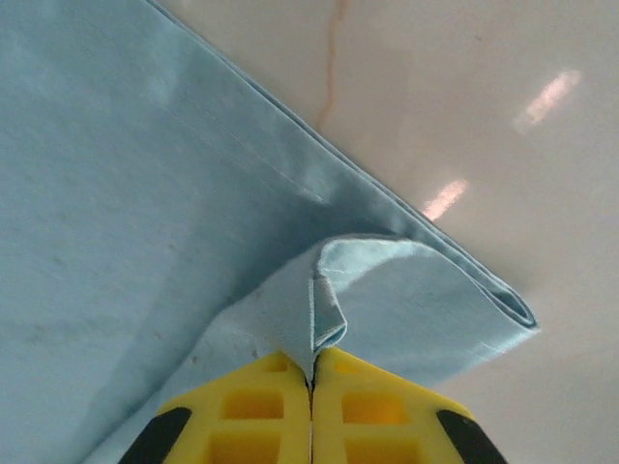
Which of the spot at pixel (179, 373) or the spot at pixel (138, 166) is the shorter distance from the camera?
Between the spot at pixel (179, 373) and the spot at pixel (138, 166), the one that comes first in depth is the spot at pixel (138, 166).
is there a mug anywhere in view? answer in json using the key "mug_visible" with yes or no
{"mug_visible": "no"}
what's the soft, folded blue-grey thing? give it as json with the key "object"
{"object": "a piece of cloth"}
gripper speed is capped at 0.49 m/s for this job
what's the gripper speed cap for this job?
the gripper speed is capped at 0.49 m/s.
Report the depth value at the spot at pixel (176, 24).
The image puts the spot at pixel (176, 24) at a depth of 91 mm.
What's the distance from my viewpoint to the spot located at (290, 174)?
The spot located at (290, 174) lies at roughly 113 mm from the camera.
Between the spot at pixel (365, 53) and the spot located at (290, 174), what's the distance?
The 3D distance between the spot at pixel (365, 53) and the spot located at (290, 174) comes to 39 mm.
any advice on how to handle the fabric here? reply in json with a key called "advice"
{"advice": "keep a firm pinch on the edge and move slowly so it doesn't slip out or bunch up"}
